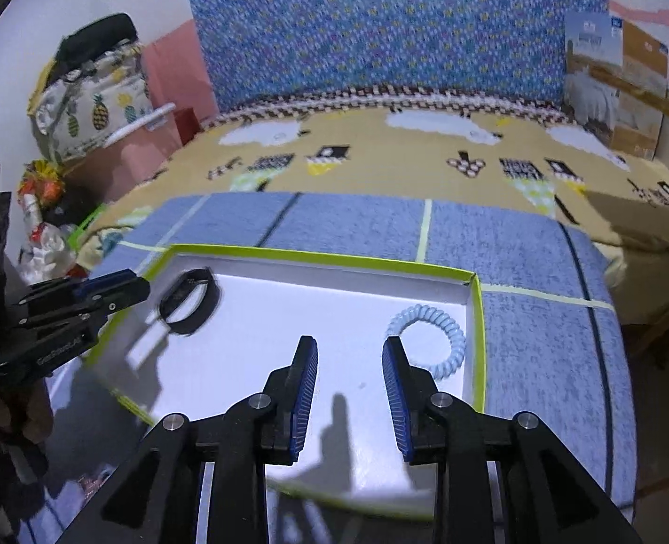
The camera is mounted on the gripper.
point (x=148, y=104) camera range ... 84.1 cm
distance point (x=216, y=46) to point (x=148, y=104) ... 48.4 cm
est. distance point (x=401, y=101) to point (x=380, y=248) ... 93.5 cm
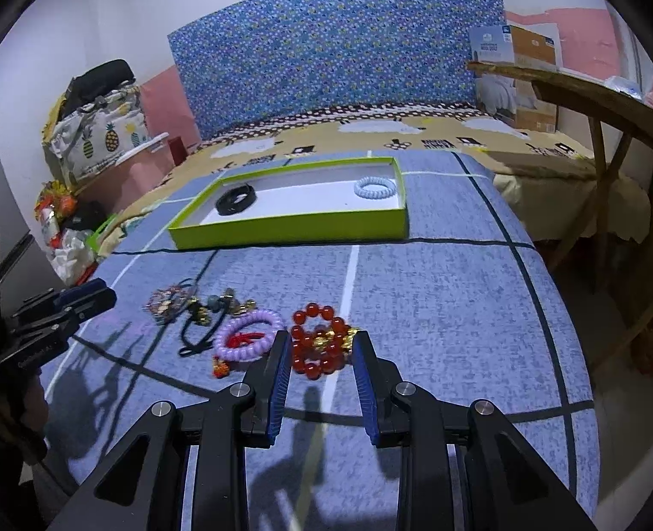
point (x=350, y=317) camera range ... 18.6 cm
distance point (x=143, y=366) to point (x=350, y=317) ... 17.6 cm
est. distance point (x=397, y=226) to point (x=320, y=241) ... 7.6 cm
